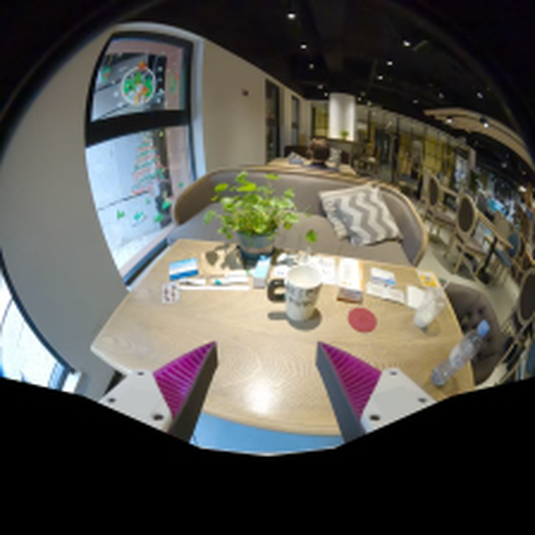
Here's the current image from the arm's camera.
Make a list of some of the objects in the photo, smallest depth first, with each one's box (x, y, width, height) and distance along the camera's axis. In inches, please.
white mug: [268, 265, 54, 57]; 21.2 in
red round coaster: [349, 308, 28, 24]; 21.3 in
white card: [406, 284, 19, 24]; 23.5 in
white card: [162, 282, 17, 21]; 24.4 in
potted green plant: [203, 172, 115, 88]; 25.5 in
blue and white box: [253, 256, 19, 33]; 25.6 in
blue and white box: [170, 258, 28, 21]; 26.7 in
grey zigzag pillow: [334, 189, 67, 57]; 49.9 in
grey sofa: [167, 167, 261, 98]; 59.4 in
wooden chair: [423, 177, 33, 59]; 88.3 in

